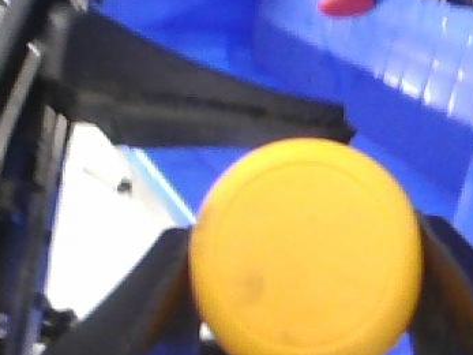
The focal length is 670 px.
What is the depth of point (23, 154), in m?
0.161
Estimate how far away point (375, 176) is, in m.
0.104
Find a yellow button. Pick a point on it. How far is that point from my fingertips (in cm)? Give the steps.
Where the fingertips would meet: at (305, 271), depth ≈ 11.7 cm
Yellow button: at (306, 253), depth ≈ 10.0 cm
Forward = object depth - fingertip depth = 10.0 - 11.7 = -1.7 cm
Right of the fingertips ≈ 0.0 cm
Down from the fingertips ≈ -0.7 cm
Total distance = sqrt(forward^2 + right^2 + down^2) = sqrt((-1.7)^2 + 0.0^2 + (-0.7)^2) = 1.8 cm
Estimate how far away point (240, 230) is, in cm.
10.0
